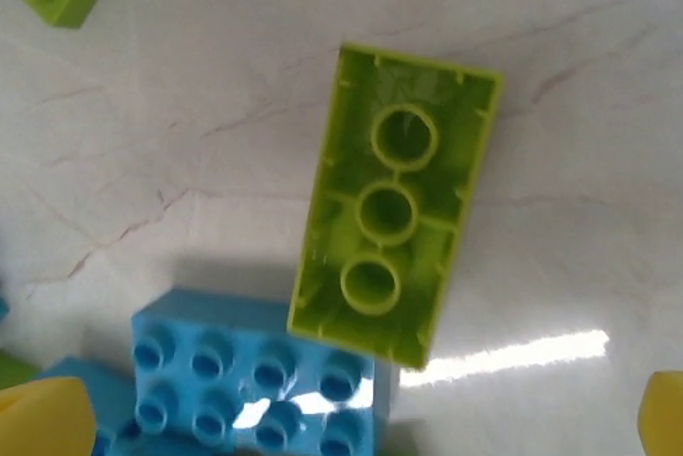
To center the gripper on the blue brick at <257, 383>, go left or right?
Left
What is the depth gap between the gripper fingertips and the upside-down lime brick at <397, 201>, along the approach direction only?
~1.5 in
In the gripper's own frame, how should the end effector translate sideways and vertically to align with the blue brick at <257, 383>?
1.0 in left, then 0.9 in down
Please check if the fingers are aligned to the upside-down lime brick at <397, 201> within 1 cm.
No
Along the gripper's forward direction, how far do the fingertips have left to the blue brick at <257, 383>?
~1.1 in
